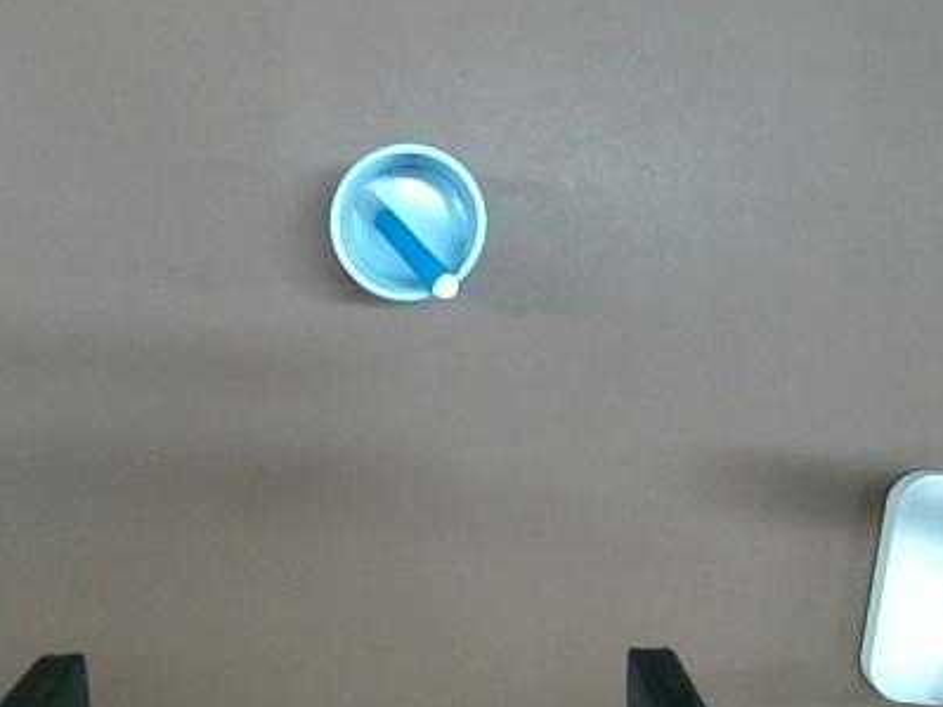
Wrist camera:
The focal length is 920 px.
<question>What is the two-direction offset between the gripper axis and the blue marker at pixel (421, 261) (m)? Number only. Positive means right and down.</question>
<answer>[0.016, -0.061]</answer>
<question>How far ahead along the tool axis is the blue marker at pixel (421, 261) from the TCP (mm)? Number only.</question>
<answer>370</answer>
